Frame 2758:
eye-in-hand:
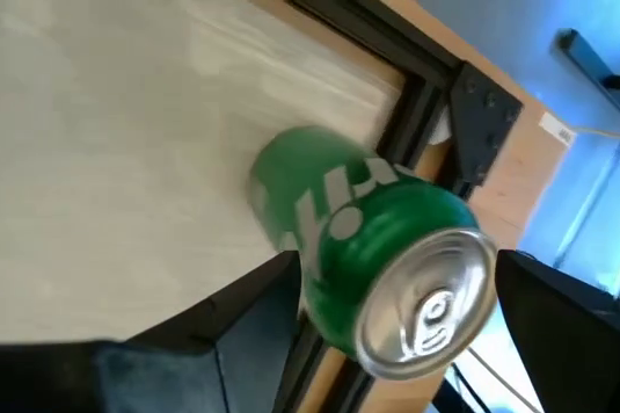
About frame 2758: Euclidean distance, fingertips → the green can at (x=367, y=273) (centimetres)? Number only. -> 1.3
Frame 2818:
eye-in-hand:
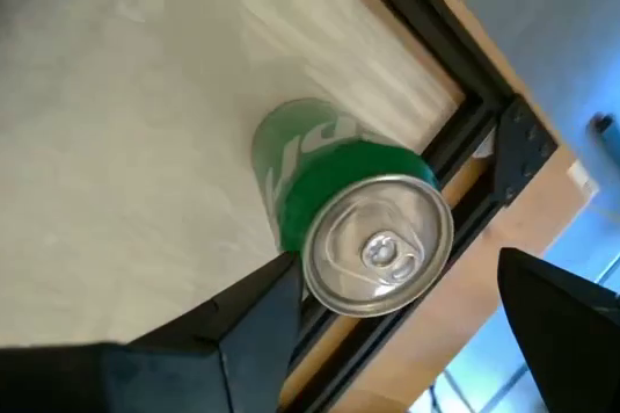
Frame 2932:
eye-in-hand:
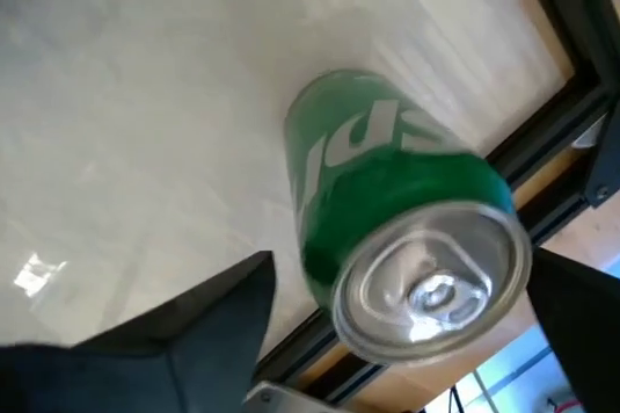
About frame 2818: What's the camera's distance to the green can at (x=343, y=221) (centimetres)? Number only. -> 12.3
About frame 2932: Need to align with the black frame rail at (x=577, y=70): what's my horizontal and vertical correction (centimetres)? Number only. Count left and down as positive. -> -10.9, -5.4
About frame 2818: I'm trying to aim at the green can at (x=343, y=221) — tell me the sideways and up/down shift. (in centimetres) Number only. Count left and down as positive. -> 1.8, -0.8
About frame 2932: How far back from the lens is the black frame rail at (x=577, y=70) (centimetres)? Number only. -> 20.9
